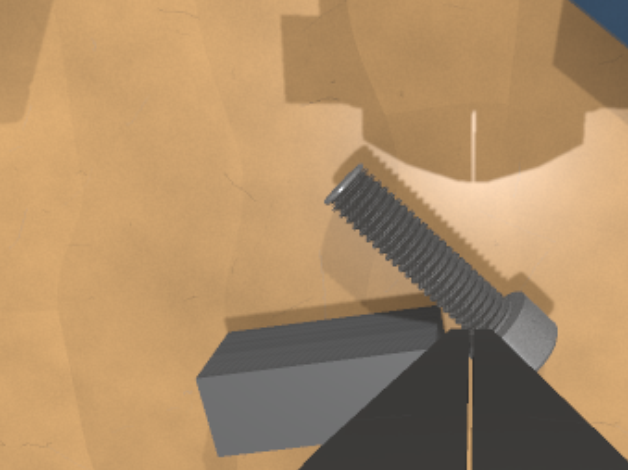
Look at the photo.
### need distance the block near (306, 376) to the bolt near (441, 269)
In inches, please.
1.9 inches

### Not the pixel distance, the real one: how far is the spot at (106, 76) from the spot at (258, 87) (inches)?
1.7 inches

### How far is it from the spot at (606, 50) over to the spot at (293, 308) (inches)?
4.9 inches

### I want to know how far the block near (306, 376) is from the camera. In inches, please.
8.2 inches

